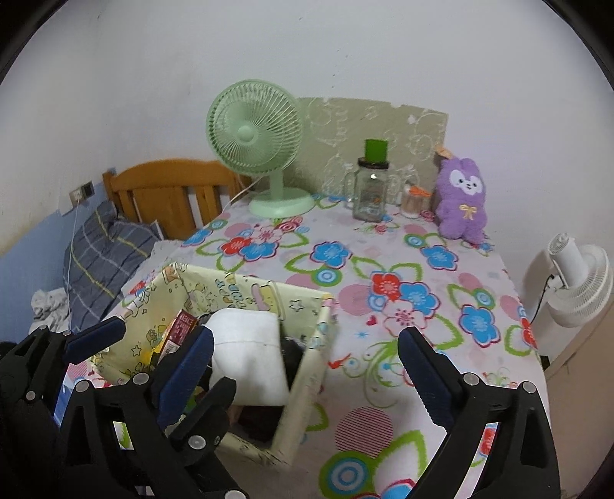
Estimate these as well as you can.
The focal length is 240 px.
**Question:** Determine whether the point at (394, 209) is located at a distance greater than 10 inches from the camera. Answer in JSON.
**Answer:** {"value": true}

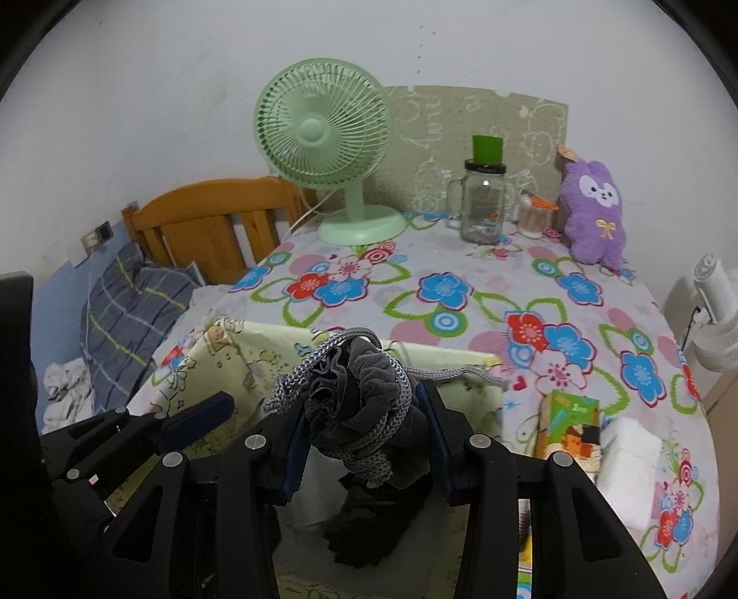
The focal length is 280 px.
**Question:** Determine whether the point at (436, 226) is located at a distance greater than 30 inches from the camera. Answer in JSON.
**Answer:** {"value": false}

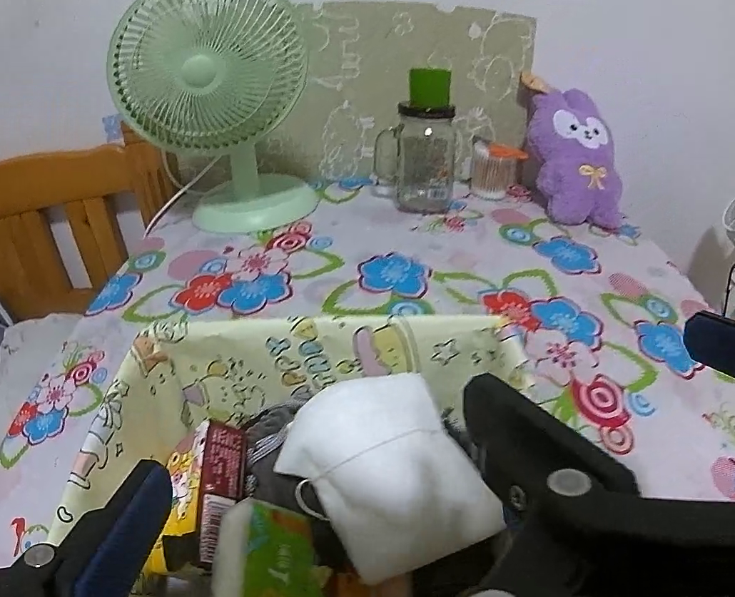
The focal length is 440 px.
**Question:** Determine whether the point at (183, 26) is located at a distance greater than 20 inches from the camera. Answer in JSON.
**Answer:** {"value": false}

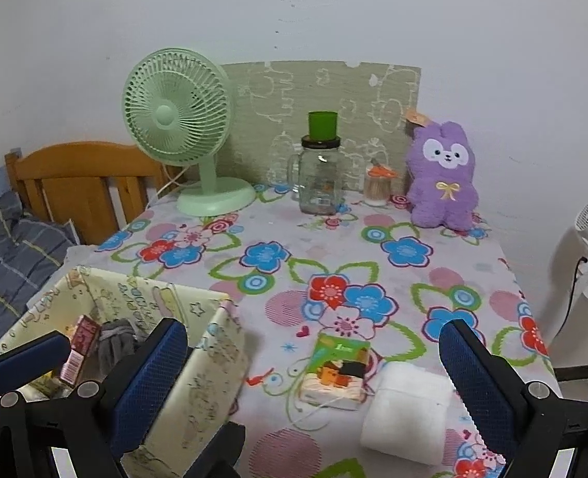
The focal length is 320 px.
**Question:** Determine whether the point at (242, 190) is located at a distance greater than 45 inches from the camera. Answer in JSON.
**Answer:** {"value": false}

